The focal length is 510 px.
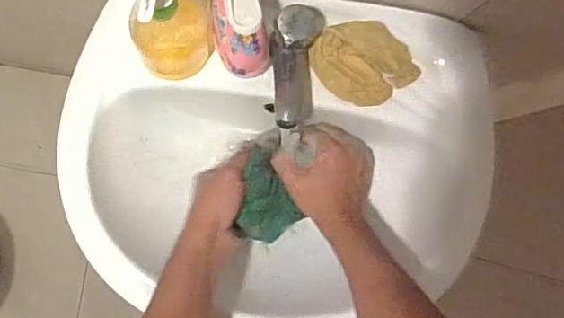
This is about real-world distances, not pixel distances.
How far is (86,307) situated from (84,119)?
103.0cm

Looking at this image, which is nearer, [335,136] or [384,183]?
[335,136]

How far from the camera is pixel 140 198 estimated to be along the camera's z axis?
672 millimetres

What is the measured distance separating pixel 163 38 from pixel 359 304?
35.0 cm

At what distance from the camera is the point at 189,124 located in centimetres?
68.9

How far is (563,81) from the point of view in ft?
2.98

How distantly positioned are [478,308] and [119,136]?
2.535 feet

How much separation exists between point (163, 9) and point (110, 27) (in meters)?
0.18

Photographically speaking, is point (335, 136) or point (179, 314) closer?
point (179, 314)

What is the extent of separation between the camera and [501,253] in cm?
104.3

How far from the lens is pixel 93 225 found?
1.915 feet

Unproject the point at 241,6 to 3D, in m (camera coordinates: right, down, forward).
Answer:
(-0.044, -0.150, 0.514)

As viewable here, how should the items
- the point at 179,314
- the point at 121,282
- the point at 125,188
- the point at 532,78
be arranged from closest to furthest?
1. the point at 179,314
2. the point at 121,282
3. the point at 125,188
4. the point at 532,78

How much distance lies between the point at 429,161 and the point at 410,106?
67 mm

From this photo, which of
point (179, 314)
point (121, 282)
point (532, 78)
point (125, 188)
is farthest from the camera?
point (532, 78)

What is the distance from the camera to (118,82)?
0.61 metres

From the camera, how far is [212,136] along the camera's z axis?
0.70 meters

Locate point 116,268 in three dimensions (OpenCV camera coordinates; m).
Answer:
(-0.202, 0.133, 0.589)

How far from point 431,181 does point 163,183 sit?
1.098 ft

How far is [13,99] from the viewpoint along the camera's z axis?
1.43 meters

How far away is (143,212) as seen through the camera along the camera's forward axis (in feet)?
2.22

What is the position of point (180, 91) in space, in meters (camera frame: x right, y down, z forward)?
(-0.124, -0.081, 0.603)

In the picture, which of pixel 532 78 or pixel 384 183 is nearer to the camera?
pixel 384 183
